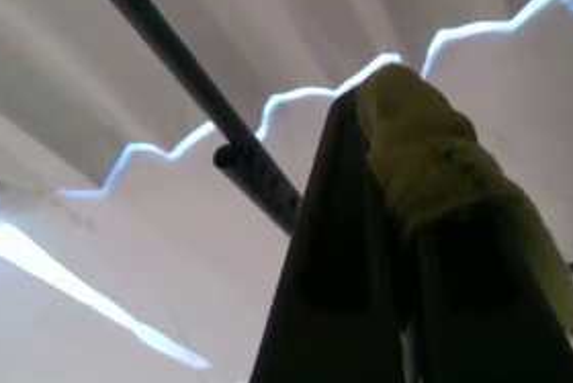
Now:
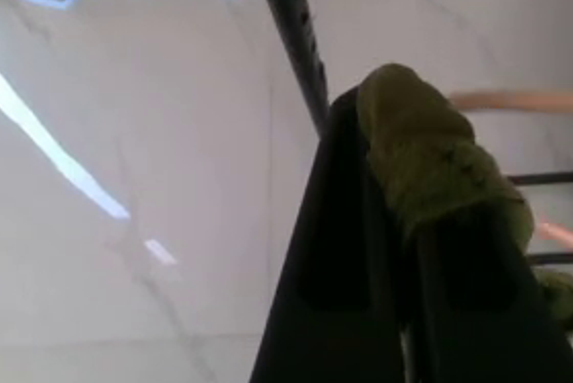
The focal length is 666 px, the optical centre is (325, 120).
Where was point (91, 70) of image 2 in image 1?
[137, 250]
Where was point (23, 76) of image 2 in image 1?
[78, 270]
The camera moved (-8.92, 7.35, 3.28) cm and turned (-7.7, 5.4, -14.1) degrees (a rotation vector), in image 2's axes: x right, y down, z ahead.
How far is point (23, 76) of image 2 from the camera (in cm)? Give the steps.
Match in image 1: (78, 270)
Lens distortion: small
Corrected for the turn = (78, 270) rotated by (7.7, -5.4, 14.1) degrees = (-11, 110)
Disparity in x = -11 − 23 = -34 px
Pixels from centre = -11 − 325 = -336 px
Depth = (focal length × move right − pixels from centre × move ahead) / disparity = (666 × (-8.92) − (-336) × 3.28) / (-34) = (-5940.72 − (-1102.08)) / (-34) = -4838.64 / (-34) = 142.3 cm
